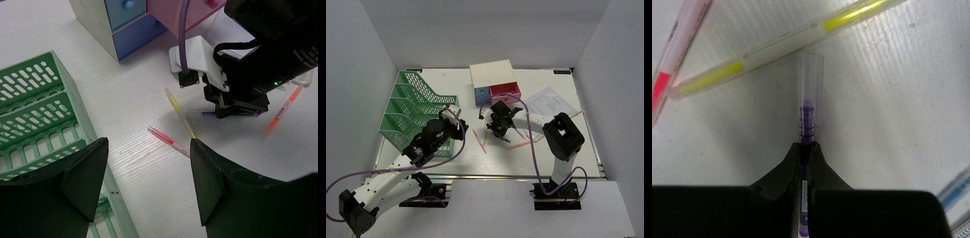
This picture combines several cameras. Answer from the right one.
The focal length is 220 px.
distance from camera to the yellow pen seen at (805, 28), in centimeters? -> 11.9
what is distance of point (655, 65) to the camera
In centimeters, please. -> 13.2
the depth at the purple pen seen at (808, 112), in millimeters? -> 136
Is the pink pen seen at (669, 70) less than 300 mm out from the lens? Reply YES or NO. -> YES
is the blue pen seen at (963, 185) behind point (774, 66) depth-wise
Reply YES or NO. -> YES
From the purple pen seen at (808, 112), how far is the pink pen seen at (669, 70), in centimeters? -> 8.6
